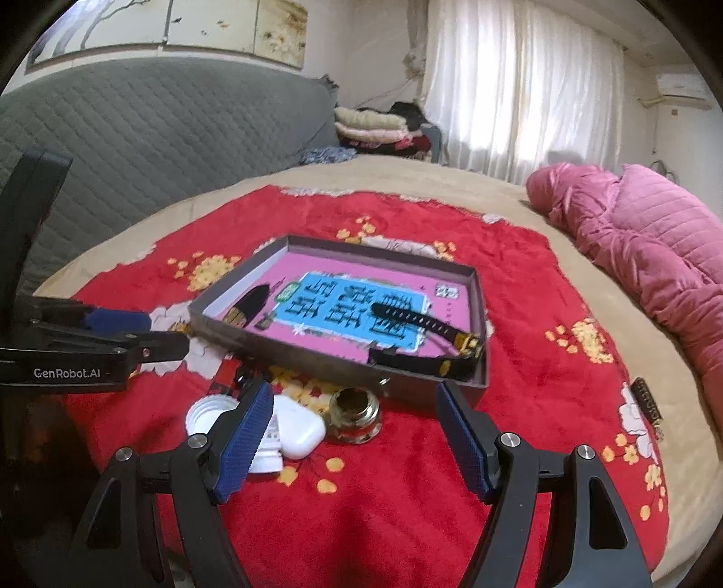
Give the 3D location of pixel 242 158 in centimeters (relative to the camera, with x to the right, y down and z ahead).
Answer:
(-46.4, -62.1, 95.1)

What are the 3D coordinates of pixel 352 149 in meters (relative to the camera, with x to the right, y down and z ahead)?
(-0.024, -1.012, 1.559)

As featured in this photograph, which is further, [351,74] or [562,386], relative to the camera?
[351,74]

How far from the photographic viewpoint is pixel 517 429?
0.645 ft

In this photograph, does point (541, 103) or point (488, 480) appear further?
point (541, 103)

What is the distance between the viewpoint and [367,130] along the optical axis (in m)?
1.663

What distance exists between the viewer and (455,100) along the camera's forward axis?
6.519ft

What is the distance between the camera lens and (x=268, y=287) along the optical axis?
321 millimetres

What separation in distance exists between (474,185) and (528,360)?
1135 mm

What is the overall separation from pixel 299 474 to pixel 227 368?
0.127m

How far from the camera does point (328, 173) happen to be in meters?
1.027

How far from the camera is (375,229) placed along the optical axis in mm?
519

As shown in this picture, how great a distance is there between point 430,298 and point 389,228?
0.225m

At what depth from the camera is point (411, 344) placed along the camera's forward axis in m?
0.279

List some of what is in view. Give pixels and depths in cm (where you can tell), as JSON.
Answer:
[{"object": "glass jar", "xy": [354, 414]}, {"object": "white case", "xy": [300, 430], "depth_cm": 19.1}, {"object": "small dark bar", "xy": [646, 403]}, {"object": "grey quilted headboard", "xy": [135, 136]}]

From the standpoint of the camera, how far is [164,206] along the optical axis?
2.199ft

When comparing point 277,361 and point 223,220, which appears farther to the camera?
point 223,220

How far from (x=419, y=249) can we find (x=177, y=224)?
0.561 meters
